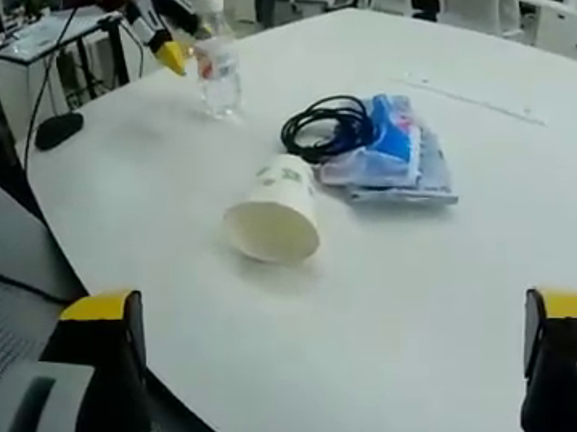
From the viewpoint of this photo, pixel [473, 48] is 27.9 in away.
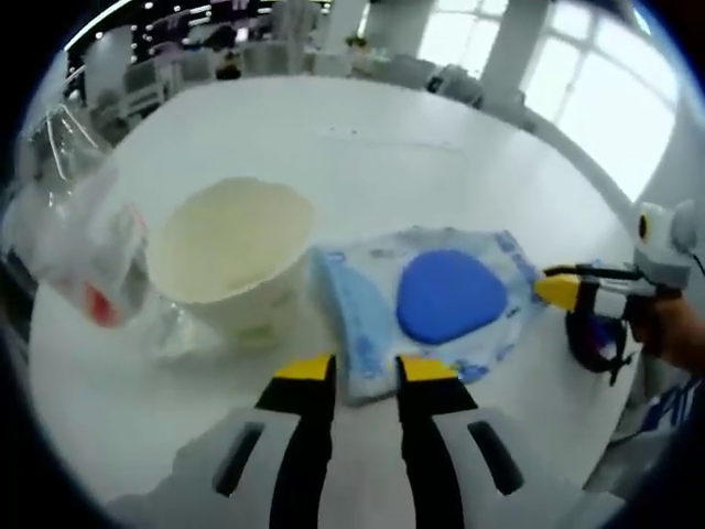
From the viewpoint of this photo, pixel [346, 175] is 10.2 in away.
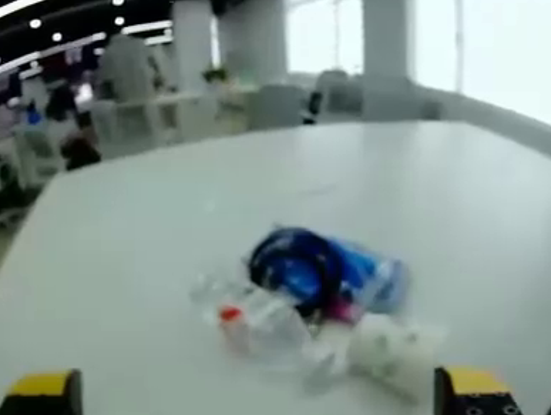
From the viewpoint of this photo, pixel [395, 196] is 25.0 in away.
